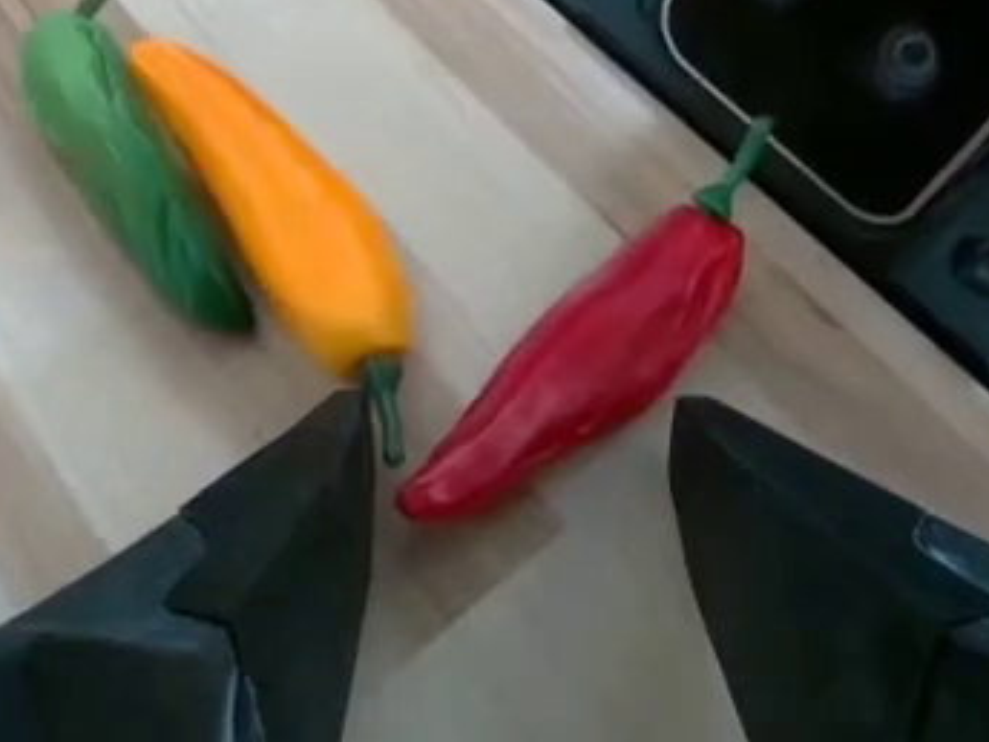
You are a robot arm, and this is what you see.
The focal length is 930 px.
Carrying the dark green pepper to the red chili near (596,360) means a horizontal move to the right in the frame.
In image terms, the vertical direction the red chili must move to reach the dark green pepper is up.
